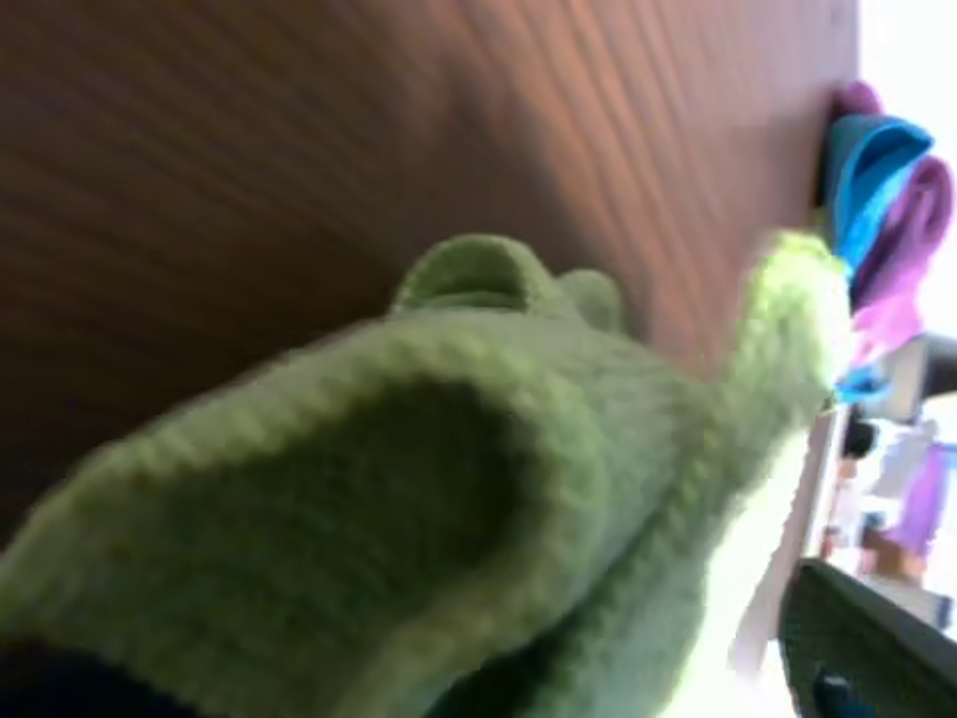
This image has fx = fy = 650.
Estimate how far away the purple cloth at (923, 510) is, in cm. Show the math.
Physical size ≈ 23.9 cm
Edge pixels: (905, 547), (947, 463)
Apparent size = √((947 − 905)² + (547 − 463)²) = 94 px
Depth = focal length × physical size ÷ apparent size = 650 × 23.9 ÷ 94 = 165.3 cm
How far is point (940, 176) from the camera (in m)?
0.528
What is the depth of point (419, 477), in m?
0.066
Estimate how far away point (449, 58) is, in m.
0.114
